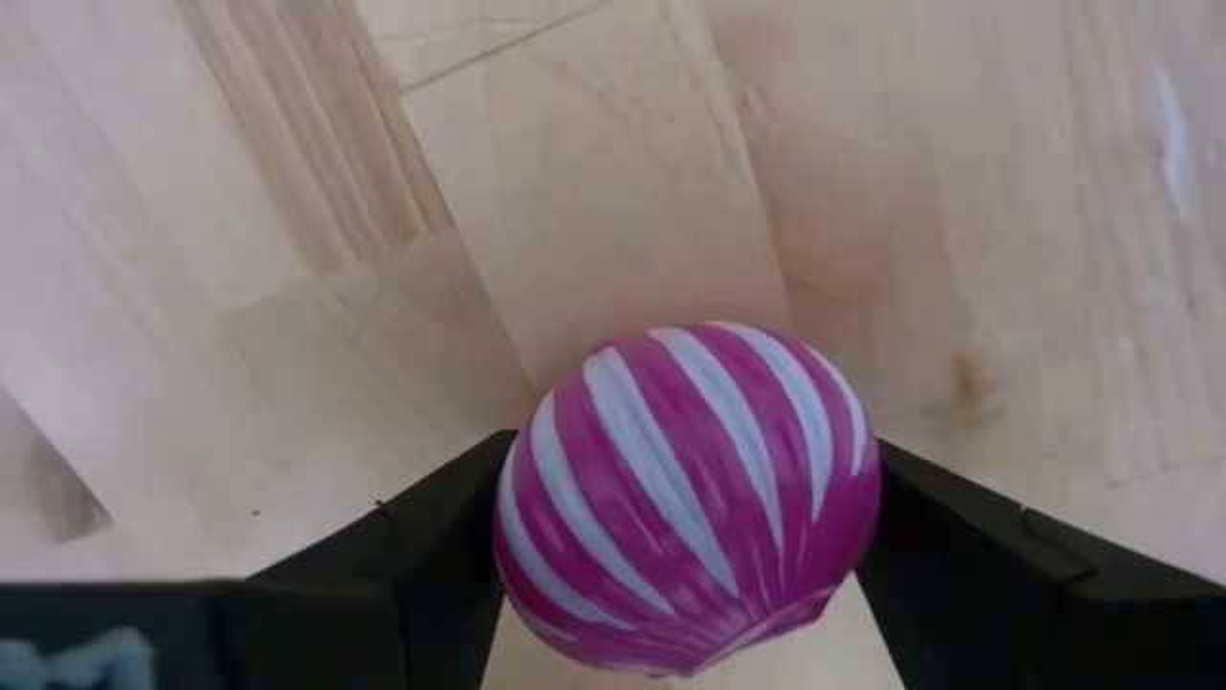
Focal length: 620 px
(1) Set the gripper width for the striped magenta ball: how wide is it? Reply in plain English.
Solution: Close to 49 millimeters.
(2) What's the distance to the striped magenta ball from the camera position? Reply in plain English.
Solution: 64 millimeters or so.
